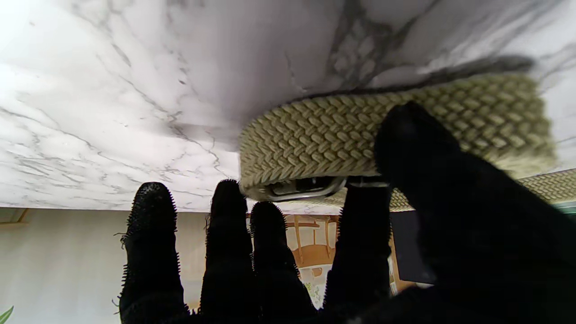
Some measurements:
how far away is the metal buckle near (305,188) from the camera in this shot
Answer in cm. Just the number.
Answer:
11.7
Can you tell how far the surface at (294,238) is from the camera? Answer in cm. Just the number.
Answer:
68.9
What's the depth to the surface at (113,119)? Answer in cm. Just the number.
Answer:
11.9
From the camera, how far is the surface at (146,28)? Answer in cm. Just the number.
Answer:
6.9
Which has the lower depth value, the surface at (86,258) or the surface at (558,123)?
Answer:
surface at (558,123)
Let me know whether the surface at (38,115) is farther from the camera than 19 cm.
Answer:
No
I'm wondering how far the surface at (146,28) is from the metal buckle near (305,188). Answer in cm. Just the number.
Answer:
8.5
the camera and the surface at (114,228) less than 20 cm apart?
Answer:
No
